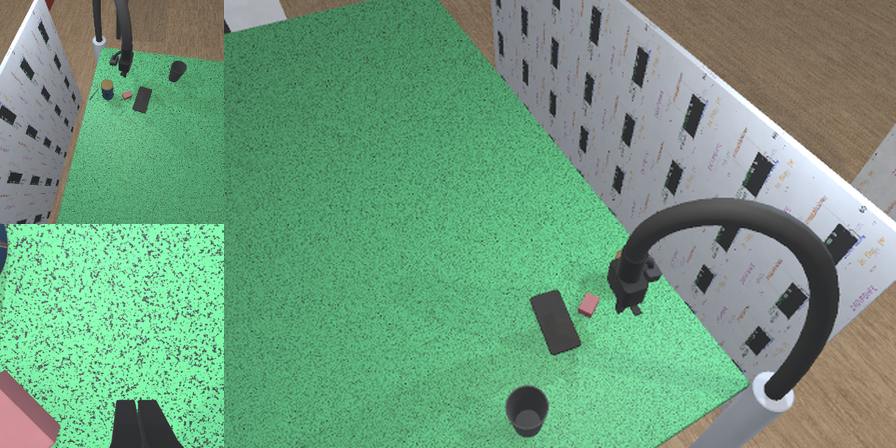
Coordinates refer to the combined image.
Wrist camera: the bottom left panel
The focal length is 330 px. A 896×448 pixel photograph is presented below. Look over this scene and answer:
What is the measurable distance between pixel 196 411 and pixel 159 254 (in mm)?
102

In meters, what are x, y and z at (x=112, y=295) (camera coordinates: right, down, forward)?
(0.001, -0.024, 0.196)

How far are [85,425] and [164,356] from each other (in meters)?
0.07

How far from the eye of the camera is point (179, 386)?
20.8cm

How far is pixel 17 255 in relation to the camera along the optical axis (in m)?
0.19

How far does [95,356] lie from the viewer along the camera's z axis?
203 millimetres

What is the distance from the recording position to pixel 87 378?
206mm

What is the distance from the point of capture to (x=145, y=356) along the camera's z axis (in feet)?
0.67

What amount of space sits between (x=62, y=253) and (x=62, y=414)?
0.329 feet

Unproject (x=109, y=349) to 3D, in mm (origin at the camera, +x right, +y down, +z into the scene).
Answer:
(-1, 8, 203)

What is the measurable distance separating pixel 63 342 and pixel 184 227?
98 millimetres

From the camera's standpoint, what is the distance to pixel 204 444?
217 millimetres

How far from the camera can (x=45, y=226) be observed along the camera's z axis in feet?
0.61

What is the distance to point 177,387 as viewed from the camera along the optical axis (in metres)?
0.21

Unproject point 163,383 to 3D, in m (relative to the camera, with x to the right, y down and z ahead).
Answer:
(0.032, 0.030, 0.208)

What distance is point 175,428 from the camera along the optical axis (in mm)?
214
